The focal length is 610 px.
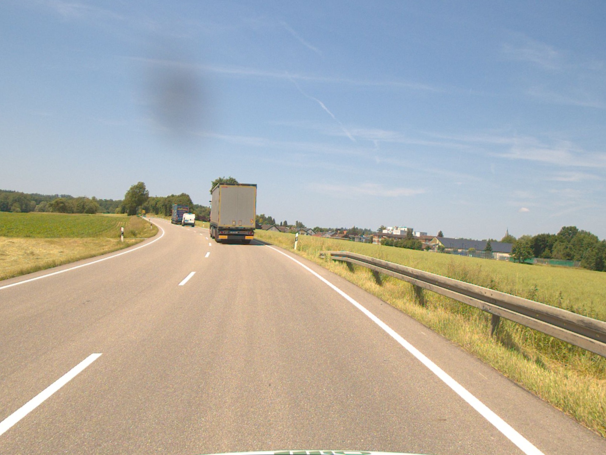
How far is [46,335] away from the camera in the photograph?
8344 mm

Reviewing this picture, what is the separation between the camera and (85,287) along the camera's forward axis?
558 inches

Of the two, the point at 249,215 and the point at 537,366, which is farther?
the point at 249,215

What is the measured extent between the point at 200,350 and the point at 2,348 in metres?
2.43

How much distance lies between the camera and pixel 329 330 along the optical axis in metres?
8.91

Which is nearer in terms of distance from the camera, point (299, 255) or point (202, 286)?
point (202, 286)

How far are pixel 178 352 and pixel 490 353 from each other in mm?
3792

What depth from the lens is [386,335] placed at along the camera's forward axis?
8.59 meters

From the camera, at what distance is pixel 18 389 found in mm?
5574

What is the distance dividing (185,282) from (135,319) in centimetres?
605

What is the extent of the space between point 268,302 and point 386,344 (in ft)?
15.1

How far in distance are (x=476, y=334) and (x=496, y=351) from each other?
3.27 feet

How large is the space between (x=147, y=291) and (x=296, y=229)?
913 inches

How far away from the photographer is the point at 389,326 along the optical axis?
9.40 m

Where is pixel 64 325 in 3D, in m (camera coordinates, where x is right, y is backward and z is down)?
(-3.54, -9.03, 1.39)

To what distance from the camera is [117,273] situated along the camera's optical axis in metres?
17.9

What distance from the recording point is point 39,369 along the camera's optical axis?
6.42 metres

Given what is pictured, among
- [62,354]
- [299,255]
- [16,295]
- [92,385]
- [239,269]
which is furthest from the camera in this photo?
[299,255]

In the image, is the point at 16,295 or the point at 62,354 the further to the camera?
the point at 16,295

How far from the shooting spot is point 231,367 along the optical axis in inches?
259

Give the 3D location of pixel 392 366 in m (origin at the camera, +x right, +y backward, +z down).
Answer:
(0.99, -6.77, 1.46)

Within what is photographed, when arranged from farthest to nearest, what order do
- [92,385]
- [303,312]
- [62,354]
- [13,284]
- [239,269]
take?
[239,269] > [13,284] > [303,312] > [62,354] > [92,385]

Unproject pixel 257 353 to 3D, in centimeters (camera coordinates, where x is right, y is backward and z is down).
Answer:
(-55, -735, 144)
